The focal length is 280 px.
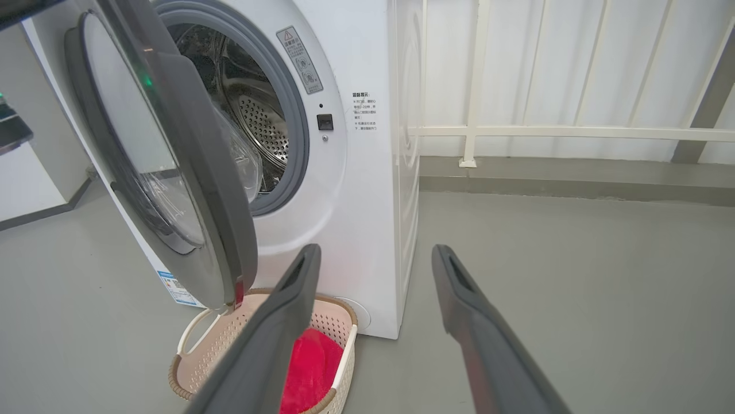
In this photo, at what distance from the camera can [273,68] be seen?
1.229 feet

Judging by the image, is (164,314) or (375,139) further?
(164,314)

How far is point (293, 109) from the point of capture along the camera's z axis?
397 millimetres

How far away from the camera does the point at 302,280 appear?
3.09 inches

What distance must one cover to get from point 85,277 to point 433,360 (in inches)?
42.97

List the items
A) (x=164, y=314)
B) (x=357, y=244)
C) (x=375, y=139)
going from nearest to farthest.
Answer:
1. (x=375, y=139)
2. (x=357, y=244)
3. (x=164, y=314)

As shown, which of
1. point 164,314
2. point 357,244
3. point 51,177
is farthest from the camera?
point 51,177

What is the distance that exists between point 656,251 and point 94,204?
2299 millimetres

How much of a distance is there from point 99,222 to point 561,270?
5.801ft

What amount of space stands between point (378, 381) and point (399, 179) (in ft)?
1.21

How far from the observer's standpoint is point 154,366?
0.58m

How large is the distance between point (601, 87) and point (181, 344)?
147.6 cm

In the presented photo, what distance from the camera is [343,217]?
1.454ft

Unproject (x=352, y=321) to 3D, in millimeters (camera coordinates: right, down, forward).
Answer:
(-19, 196, 477)

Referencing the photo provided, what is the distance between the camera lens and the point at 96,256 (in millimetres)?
991

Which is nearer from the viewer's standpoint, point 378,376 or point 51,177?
point 378,376

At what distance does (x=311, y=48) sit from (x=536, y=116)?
1095 millimetres

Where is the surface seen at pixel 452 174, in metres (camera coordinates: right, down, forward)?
(0.357, -0.124, 1.140)

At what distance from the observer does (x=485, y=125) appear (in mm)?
1177

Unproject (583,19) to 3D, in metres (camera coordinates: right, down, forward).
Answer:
(0.759, -0.640, 0.933)

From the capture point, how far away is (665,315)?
565mm

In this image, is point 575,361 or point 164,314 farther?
point 164,314

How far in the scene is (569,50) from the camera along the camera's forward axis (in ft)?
3.24
